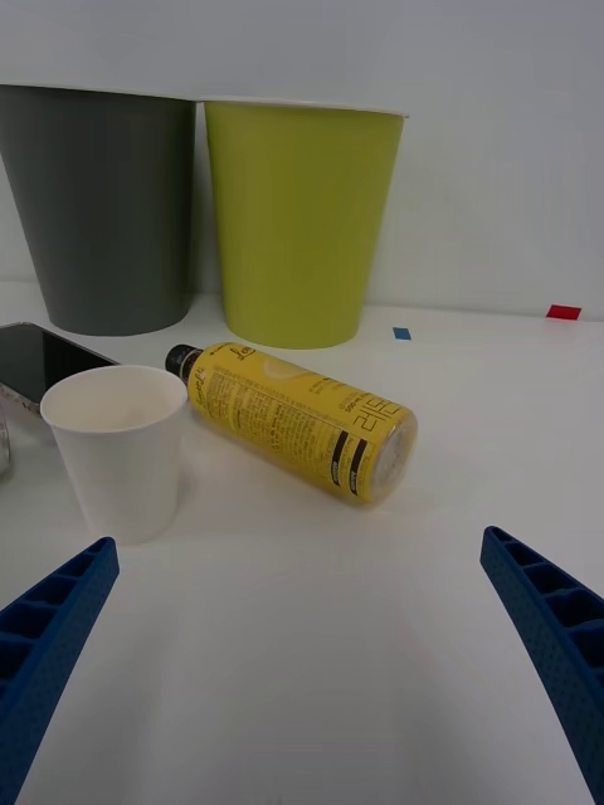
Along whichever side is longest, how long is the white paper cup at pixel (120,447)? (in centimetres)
10.0 centimetres.

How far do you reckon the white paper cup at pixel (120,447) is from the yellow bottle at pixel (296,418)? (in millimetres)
114 millimetres.

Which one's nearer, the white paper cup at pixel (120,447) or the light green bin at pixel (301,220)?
The white paper cup.

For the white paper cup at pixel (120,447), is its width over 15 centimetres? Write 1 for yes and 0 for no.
0

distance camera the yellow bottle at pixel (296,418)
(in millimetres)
312 millimetres.

